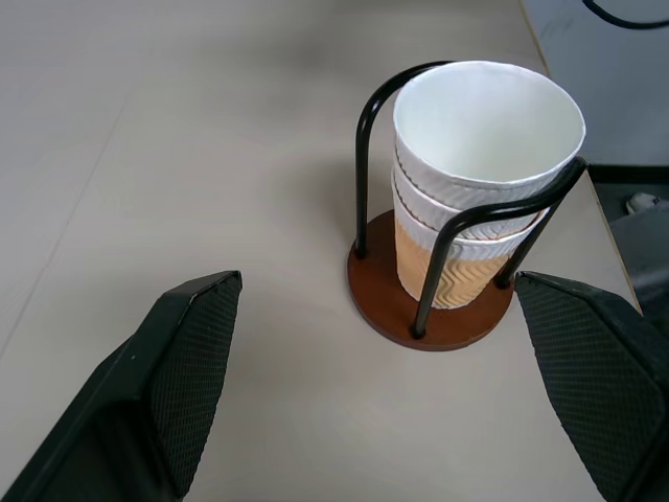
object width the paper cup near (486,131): 2.9 inches
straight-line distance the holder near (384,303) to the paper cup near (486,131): 4.5 inches
